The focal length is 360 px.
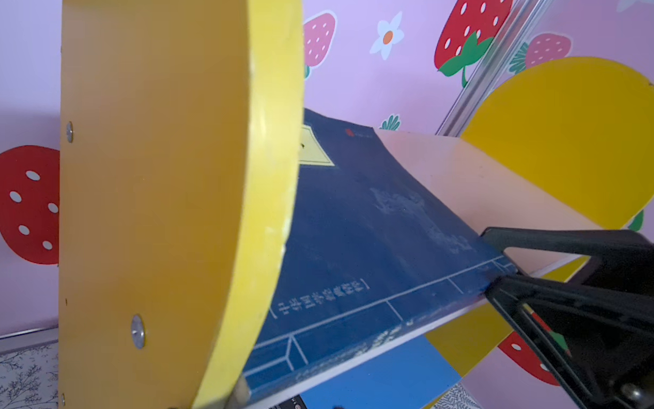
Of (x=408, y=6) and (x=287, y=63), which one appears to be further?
(x=408, y=6)

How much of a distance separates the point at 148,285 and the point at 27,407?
473 millimetres

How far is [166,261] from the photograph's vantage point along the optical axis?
9.2cm

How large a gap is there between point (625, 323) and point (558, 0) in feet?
2.282

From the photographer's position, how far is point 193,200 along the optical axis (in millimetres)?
78

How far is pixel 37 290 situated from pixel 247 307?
1.769 ft

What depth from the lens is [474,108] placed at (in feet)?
2.627

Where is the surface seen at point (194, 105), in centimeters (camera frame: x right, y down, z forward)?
(-2.9, -2.0, 7.5)

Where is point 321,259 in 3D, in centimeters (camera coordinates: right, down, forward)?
(-0.4, 2.1, 14.3)

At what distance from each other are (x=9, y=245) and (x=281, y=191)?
1.643ft

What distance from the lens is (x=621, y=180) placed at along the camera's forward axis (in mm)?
448

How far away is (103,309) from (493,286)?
0.191m

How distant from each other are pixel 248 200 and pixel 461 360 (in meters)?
0.591

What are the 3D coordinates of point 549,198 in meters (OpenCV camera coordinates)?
(0.249, -0.005, 0.474)

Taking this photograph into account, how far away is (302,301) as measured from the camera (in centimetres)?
12.2

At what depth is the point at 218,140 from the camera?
6.8cm

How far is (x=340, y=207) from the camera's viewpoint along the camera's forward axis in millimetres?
179

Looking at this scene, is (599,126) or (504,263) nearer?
(504,263)

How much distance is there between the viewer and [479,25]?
2.314 ft

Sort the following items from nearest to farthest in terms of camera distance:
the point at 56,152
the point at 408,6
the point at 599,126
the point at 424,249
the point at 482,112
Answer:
the point at 424,249, the point at 56,152, the point at 599,126, the point at 482,112, the point at 408,6

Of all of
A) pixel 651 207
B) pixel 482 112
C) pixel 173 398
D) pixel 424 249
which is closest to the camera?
pixel 173 398

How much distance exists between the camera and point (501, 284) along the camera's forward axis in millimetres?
196

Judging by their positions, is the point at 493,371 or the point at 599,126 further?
the point at 493,371
